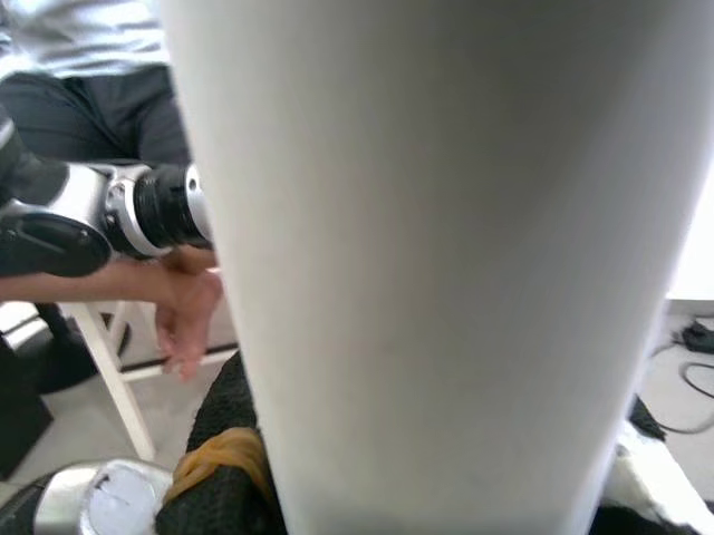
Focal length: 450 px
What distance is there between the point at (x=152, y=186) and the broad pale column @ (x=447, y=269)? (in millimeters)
Just about 290 millimeters.
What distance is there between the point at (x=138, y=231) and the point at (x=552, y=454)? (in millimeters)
Just about 293 millimeters.
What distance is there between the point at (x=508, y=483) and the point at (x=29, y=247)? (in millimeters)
Just about 304 millimeters.
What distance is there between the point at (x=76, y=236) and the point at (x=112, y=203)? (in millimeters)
Just about 31 millimeters.
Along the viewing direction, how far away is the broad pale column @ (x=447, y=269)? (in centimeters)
Close to 5.2 centimeters.
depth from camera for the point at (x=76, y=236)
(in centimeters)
The point at (x=76, y=236) sits about 27.7 centimeters away.
